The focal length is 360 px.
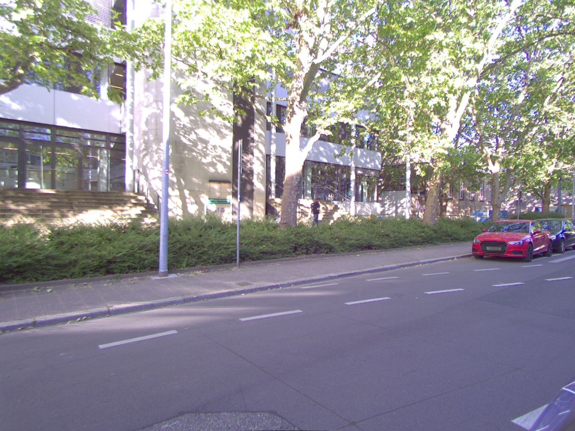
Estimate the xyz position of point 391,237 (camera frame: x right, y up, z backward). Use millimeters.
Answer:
(4139, -838, -14237)

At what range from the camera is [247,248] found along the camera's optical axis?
9.67 metres

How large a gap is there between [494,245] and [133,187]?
15.4 metres

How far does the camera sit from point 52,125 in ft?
58.1

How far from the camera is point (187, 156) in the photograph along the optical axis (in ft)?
55.5

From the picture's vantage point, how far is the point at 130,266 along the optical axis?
786 cm

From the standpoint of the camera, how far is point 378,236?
552 inches

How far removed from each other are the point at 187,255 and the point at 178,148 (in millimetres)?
9186

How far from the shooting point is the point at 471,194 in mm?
53490

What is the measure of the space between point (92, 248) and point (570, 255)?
638 inches

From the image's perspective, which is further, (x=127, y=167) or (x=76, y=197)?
(x=127, y=167)

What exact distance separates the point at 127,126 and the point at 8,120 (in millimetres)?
5849

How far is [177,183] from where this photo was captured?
16.7 meters

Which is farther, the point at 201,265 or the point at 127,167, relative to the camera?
the point at 127,167

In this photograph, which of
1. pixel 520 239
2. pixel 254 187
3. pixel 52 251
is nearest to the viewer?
pixel 52 251

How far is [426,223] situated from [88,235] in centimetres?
1405

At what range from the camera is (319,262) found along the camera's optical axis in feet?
33.9

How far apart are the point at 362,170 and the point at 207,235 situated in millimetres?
25497

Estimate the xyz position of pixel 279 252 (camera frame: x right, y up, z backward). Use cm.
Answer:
(-24, -105, -1046)

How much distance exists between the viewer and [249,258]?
32.0 feet

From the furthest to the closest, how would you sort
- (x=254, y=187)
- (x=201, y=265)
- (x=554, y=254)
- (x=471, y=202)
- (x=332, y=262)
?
(x=471, y=202) > (x=254, y=187) > (x=554, y=254) > (x=332, y=262) > (x=201, y=265)

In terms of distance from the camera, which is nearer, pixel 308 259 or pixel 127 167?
pixel 308 259

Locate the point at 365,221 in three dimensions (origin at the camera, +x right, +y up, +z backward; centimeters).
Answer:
(334, -24, -1526)
